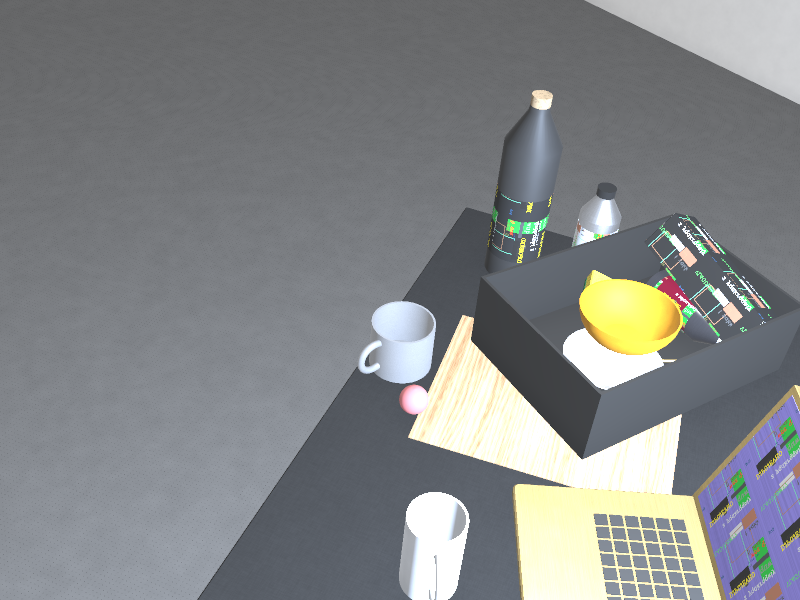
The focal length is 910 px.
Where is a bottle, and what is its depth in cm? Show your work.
Location: (524, 187)
Edge pixels: (498, 178), (554, 187)
Span in the image = sqrt((554 - 498)^2 + (187 - 178)^2) = 57 px
Actual span: about 8.4 cm
Distance = focal length * actual span / span in the image = 910 * 8.4 / 57 = 134.1 cm
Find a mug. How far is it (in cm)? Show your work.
Location: (396, 354)
Edge pixels: (388, 380), (413, 303)
Span in the image = sqrt((413 - 388)^2 + (380 - 303)^2) = 81 px
Actual span: about 11.7 cm
Distance = focal length * actual span / span in the image = 910 * 11.7 / 81 = 131.4 cm
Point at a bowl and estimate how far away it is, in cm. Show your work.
Location: (629, 316)
Edge pixels: (579, 305), (678, 330)
Span in the image = sqrt((678 - 579)^2 + (330 - 305)^2) = 102 px
Actual span: about 13.7 cm
Distance = focal length * actual span / span in the image = 910 * 13.7 / 102 = 122.2 cm
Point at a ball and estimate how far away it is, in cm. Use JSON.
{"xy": [413, 399], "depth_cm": 120.0}
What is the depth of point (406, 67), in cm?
408.9
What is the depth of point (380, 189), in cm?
329.1
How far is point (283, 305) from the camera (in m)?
2.752
